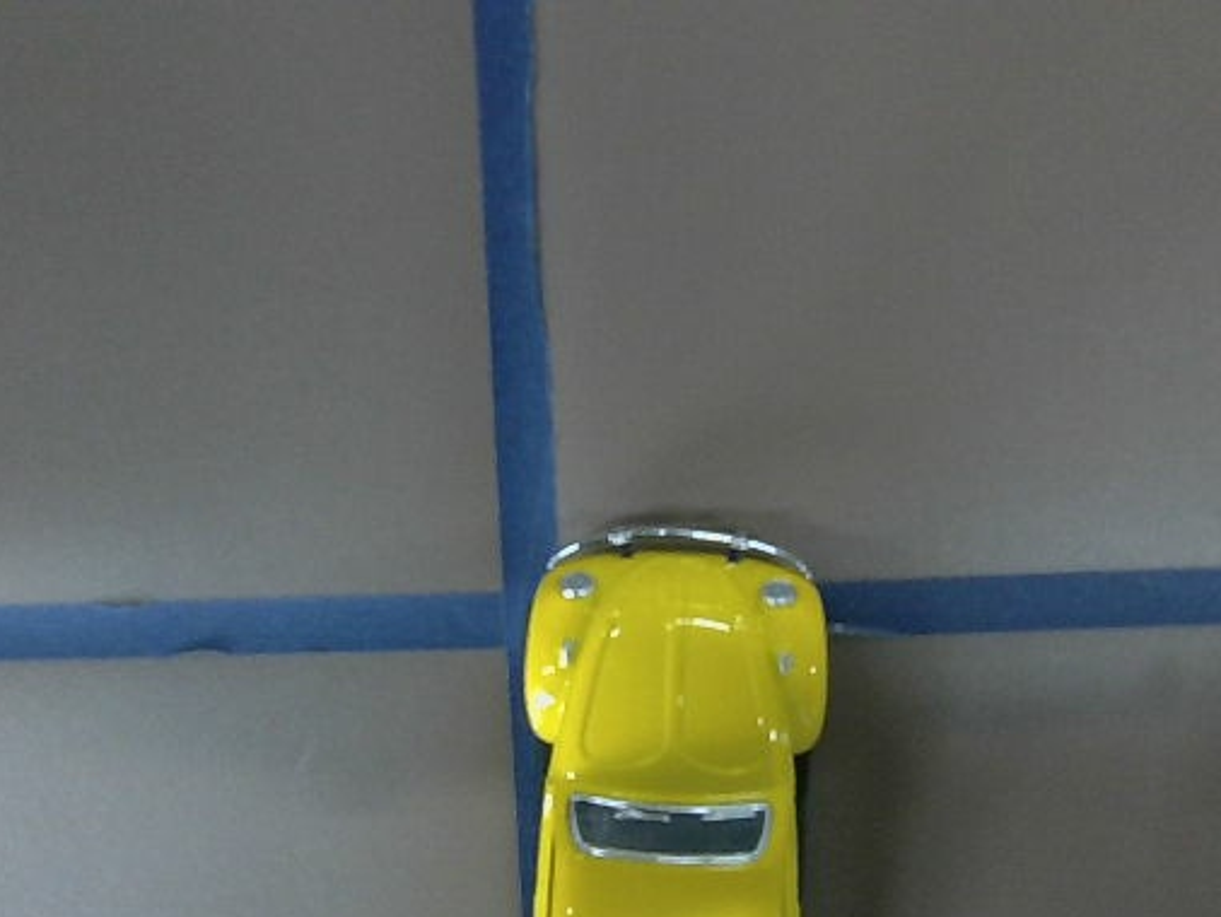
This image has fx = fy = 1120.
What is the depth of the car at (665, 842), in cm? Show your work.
True size ≈ 3.8 cm
Endpoints: (539, 842), (797, 842)
Size in the image = 797 - 539 = 258 px
Distance from the camera = focal length · true size / size in the image = 1120 · 3.8 / 258 = 16.5 cm
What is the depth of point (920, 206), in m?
0.183
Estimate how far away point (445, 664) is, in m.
0.197
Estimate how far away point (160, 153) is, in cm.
18.7
